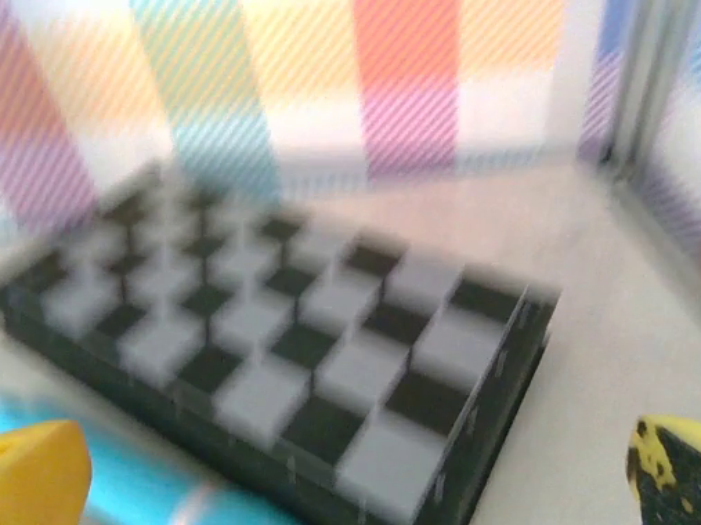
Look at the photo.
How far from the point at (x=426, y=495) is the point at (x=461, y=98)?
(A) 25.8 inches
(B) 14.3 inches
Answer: B
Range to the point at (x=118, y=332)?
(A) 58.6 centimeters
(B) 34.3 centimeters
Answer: B
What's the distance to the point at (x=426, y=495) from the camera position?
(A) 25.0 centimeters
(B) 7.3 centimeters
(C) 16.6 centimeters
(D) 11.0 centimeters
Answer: A
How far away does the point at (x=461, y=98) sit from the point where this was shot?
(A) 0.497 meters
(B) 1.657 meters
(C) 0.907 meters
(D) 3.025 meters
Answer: A
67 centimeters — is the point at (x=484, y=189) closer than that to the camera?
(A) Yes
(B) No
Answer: A
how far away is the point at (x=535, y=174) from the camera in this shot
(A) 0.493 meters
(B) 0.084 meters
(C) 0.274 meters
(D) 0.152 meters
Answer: A
